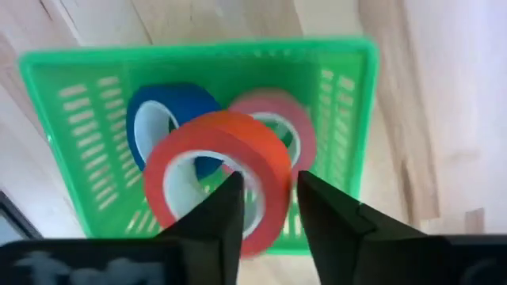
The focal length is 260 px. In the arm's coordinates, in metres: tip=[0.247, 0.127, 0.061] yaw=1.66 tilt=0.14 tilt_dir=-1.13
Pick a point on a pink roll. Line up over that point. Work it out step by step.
Pink roll: pixel (287, 124)
Going straight down, the gripper lands at: (277, 186)
Offset right in the picture: about 0.003 m
Offset up in the picture: about 0.011 m
Picture right, in the arm's axes = (cos(yaw), sin(yaw)) = (cos(1.66), sin(1.66)) = (-0.089, 0.996)
Picture up, in the arm's axes = (-sin(yaw), cos(yaw)) = (-0.996, -0.089)
Move = offset right * picture right + offset up * picture up = 0.003 * (-0.089, 0.996) + 0.011 * (-0.996, -0.089) = (-0.011, 0.002) m
Target = tip + move = (0.247, 0.127) + (-0.011, 0.002) = (0.236, 0.129) m
Distance to move = sqrt((-0.011)^2 + 0.002^2) = 0.011 m
Lined up before the move (within 0.02 m)? 0.011 < 0.02, so yes
